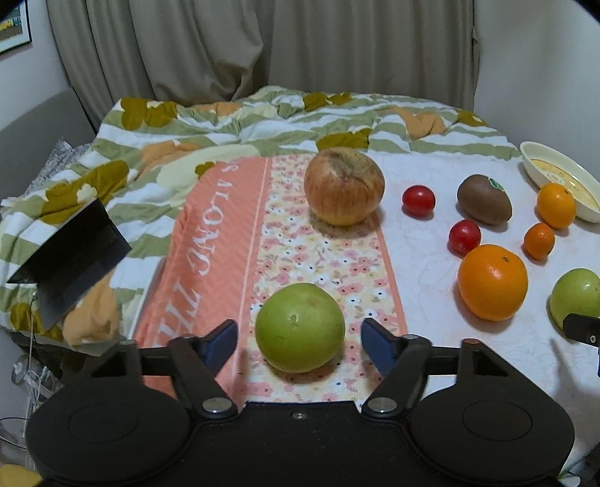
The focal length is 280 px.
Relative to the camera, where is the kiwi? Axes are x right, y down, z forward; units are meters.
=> (0.179, -0.062, 0.229)
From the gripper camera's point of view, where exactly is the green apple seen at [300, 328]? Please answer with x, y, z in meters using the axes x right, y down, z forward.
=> (0.000, 0.035, 0.143)
